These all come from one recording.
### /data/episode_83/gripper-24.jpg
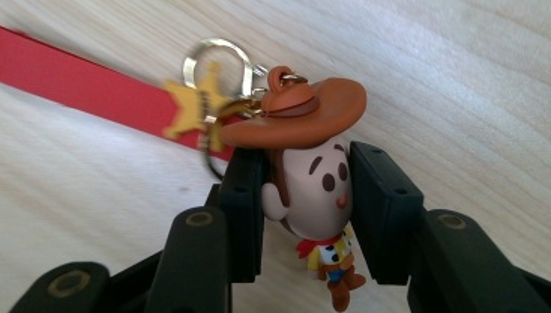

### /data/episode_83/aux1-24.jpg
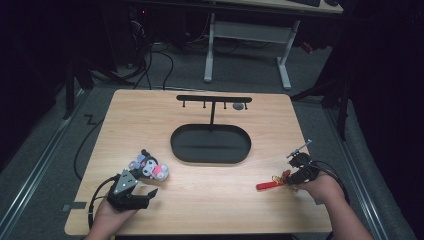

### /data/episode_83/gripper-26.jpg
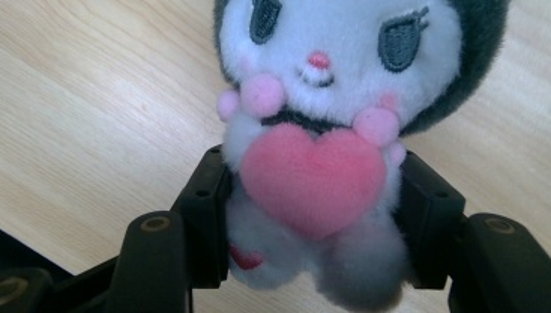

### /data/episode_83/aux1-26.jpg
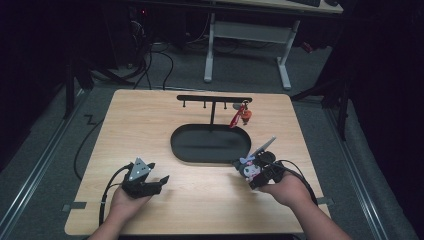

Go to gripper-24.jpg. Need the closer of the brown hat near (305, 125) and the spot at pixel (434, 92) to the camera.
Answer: the brown hat near (305, 125)
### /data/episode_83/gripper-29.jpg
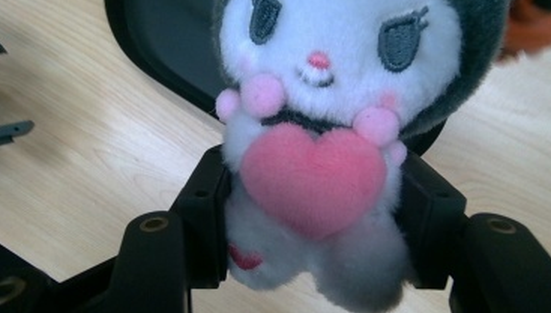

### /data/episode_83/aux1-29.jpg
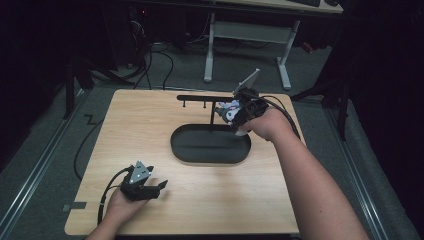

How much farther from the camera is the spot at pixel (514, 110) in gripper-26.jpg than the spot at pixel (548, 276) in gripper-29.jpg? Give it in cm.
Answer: 9.7 cm
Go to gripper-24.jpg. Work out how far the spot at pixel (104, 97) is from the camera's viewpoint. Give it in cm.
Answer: 11.0 cm
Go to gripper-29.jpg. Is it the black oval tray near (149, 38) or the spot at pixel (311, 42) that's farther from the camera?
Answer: the black oval tray near (149, 38)
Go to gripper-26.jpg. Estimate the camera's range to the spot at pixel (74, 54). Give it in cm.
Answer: 16.8 cm
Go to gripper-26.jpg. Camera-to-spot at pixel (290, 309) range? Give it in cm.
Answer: 17.7 cm
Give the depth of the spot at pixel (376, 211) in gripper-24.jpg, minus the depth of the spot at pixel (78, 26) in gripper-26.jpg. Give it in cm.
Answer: -8.5 cm
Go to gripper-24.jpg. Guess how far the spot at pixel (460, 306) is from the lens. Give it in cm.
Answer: 5.4 cm
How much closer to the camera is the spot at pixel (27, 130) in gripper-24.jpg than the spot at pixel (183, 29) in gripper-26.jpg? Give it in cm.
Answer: 3.8 cm
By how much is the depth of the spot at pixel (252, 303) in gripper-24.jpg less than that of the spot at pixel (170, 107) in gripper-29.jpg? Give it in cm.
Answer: 16.7 cm
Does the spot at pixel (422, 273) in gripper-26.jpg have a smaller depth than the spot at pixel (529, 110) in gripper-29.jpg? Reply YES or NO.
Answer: YES
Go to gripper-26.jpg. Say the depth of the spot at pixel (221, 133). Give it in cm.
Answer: 16.6 cm
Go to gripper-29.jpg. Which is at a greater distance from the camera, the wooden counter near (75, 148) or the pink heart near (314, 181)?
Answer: the wooden counter
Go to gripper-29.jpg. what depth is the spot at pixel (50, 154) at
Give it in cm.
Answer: 31.8 cm
